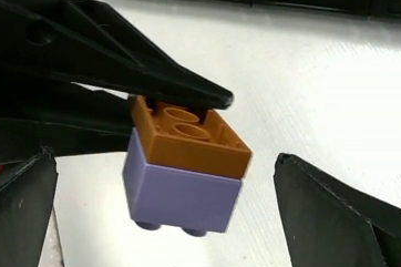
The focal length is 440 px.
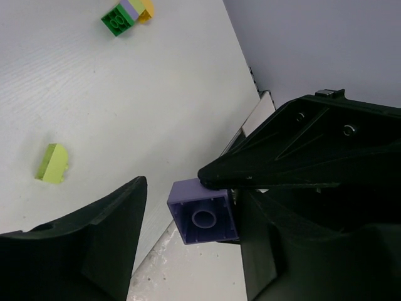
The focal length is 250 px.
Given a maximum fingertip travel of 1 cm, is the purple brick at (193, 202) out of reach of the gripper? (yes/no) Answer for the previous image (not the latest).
yes

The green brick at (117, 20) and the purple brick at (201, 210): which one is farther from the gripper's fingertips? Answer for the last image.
the green brick

